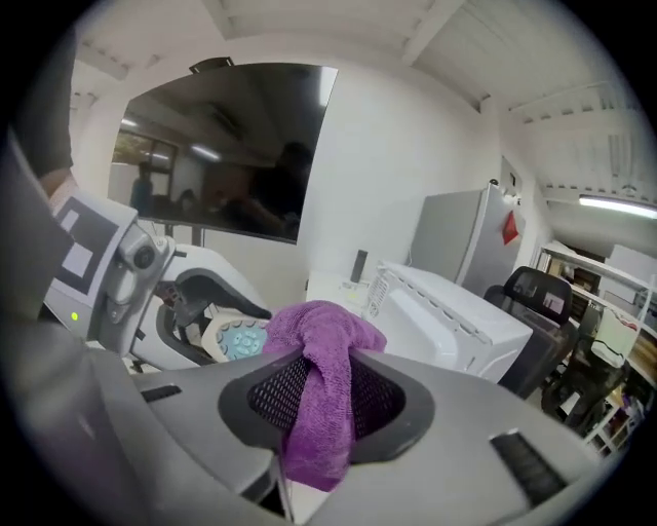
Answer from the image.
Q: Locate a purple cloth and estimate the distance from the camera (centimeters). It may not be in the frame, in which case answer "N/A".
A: [322, 384], 8 centimetres
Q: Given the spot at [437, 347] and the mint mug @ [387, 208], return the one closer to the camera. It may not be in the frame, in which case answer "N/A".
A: N/A
